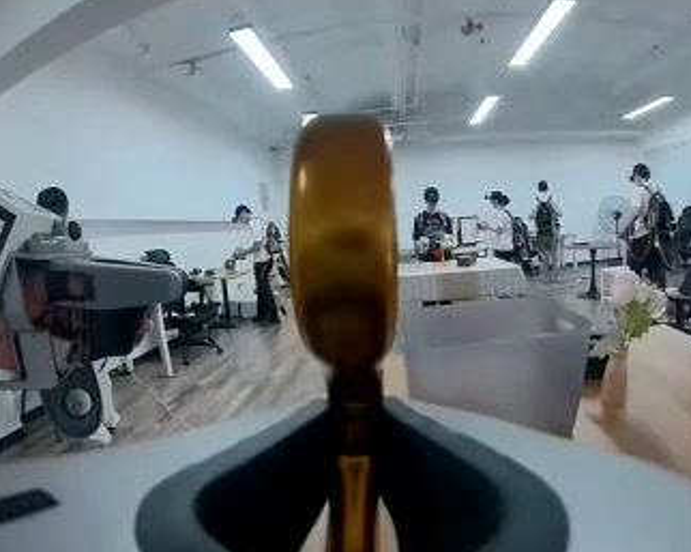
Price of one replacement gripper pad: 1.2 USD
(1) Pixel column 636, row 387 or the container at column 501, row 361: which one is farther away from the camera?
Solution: Pixel column 636, row 387.
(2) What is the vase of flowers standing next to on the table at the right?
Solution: A grey, open-topped bin
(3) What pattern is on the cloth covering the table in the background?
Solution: Checkered
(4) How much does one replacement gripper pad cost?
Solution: 1.2 USD
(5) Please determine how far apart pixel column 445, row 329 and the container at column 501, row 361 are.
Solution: Approximately 0.26 m.
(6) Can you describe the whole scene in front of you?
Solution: You are in a bright, white-walled room with strip lights on the ceiling, holding a shiny amber-brown object upright in your gripper. A grey bin and a vase of pale flowers are close by on the right, and part of a robotic-looking machine is on the left. In the background, several people wearing caps, some with backpacks, stand near tables.
